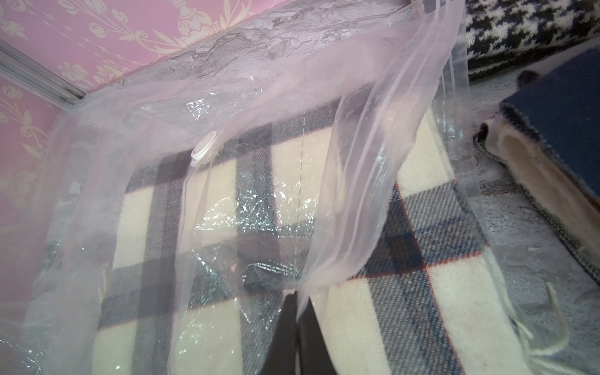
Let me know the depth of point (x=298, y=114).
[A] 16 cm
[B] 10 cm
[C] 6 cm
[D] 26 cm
D
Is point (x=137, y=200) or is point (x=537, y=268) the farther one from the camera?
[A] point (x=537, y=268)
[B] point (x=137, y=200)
B
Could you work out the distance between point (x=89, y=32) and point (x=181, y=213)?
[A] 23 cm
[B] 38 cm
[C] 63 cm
B
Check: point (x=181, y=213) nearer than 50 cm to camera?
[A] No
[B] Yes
B
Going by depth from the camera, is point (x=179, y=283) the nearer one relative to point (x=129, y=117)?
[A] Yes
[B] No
A
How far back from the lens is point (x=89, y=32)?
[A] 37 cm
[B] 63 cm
A
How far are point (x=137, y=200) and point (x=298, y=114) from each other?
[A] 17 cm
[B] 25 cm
B
